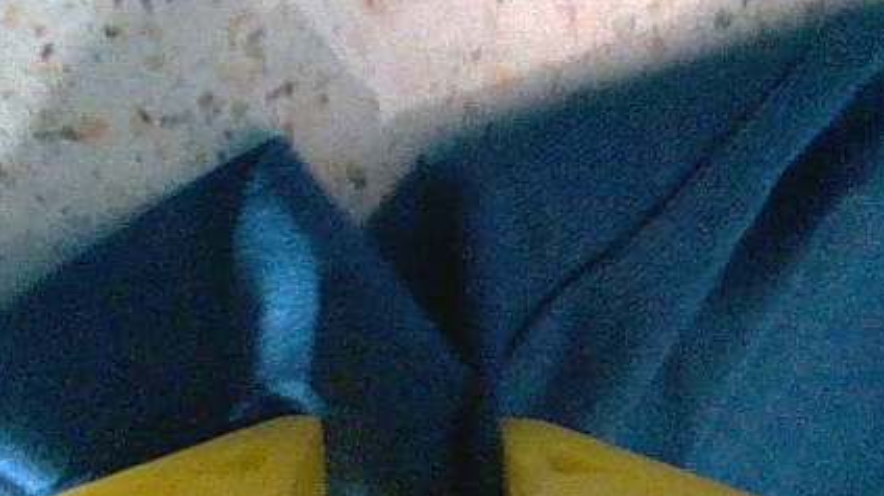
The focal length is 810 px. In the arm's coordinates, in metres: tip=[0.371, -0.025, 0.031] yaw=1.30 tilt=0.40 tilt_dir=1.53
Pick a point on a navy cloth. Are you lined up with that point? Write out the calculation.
Navy cloth: pixel (397, 372)
Spot straight below the gripper: (407, 459)
Gap right in the picture: about 0.000 m
Gap up in the picture: about 0.010 m
Picture right, in the arm's axes = (cos(yaw), sin(yaw)) = (cos(1.30), sin(1.30)) = (0.267, 0.964)
Picture up, in the arm's axes = (-sin(yaw), cos(yaw)) = (-0.964, 0.267)
Move = gap right * picture right + gap up * picture up = 0.000 * (0.267, 0.964) + 0.010 * (-0.964, 0.267) = (-0.010, 0.003) m
Goal = tip + move = (0.371, -0.025) + (-0.010, 0.003) = (0.361, -0.022) m
Length of the move = sqrt((-0.010)^2 + 0.003^2) = 0.010 m
Lined up (within 0.02 m)? 0.010 < 0.02, so yes
